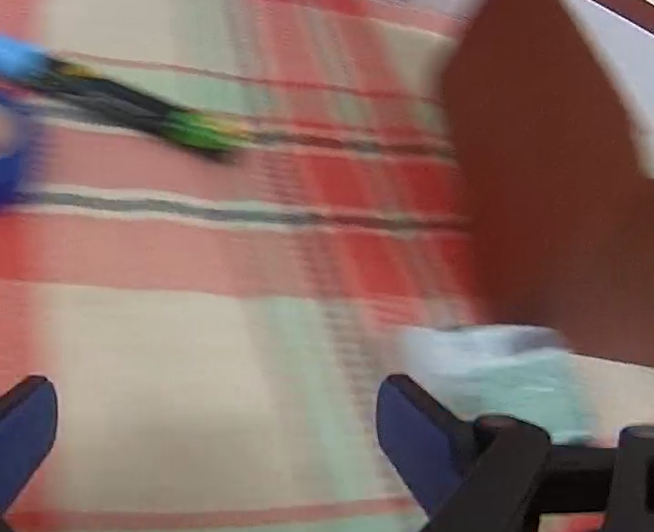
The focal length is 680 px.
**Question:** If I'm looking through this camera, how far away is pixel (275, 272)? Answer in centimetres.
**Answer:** 26.6 centimetres.

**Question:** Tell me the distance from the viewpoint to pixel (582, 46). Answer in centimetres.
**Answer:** 26.8 centimetres or so.

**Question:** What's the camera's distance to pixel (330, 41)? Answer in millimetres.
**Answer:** 394 millimetres, roughly.

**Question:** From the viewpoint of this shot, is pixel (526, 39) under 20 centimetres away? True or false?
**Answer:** False.

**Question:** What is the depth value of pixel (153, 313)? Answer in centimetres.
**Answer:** Depth: 23.0 centimetres.

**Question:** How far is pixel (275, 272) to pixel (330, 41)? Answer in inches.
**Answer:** It comes to 7.4 inches.

